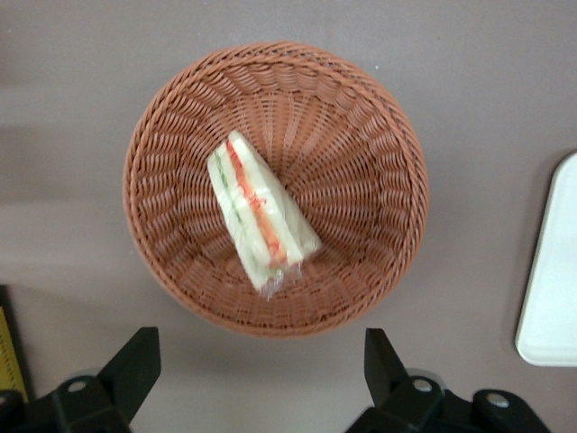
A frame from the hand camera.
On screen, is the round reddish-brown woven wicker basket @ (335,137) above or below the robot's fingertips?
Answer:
Above.
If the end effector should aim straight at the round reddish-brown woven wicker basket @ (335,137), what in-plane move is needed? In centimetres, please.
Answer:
5.8 centimetres right, then 10.3 centimetres up.
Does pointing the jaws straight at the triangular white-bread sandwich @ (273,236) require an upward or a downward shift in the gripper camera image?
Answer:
Up.
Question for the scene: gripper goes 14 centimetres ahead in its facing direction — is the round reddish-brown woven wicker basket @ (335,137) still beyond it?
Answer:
Yes.
